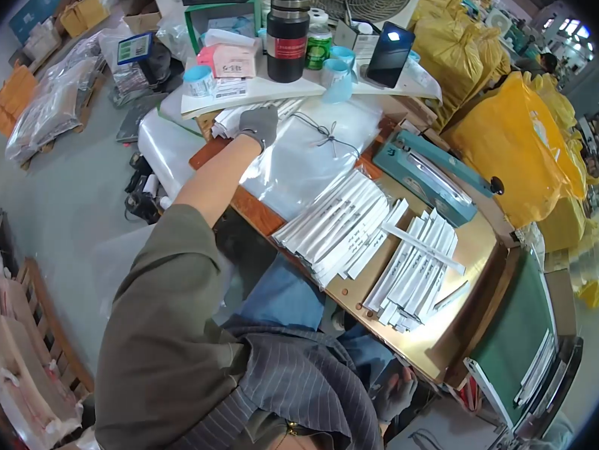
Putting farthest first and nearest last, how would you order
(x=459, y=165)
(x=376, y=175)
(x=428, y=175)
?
(x=376, y=175), (x=428, y=175), (x=459, y=165)

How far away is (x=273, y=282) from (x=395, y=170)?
0.395m

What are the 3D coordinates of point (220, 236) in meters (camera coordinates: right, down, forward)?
(-0.359, 0.052, 1.006)

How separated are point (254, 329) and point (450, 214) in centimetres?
54.7

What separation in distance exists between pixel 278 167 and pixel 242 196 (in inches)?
4.15

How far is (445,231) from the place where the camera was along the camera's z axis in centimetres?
47.4

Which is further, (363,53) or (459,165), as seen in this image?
(363,53)

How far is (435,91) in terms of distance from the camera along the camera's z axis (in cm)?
49.1

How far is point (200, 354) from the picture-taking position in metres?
0.145

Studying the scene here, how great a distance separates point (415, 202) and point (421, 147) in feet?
0.496

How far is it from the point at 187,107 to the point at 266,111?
0.573 feet

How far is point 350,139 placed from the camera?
52.0 centimetres

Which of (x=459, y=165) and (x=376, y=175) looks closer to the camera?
(x=459, y=165)

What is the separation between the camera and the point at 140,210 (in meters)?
0.650

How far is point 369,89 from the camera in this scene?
47.5cm

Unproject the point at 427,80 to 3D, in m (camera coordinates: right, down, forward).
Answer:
(0.369, -0.411, 0.486)

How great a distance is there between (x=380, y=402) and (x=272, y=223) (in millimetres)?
471

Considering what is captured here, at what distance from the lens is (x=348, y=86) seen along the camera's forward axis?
45.3cm

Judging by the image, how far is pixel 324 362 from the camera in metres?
0.307

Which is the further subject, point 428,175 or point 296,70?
point 428,175

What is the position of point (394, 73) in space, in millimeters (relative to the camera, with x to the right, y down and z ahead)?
(230, -360, 429)

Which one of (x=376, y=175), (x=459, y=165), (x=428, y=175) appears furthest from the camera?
(x=376, y=175)

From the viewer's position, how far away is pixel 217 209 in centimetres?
31.8
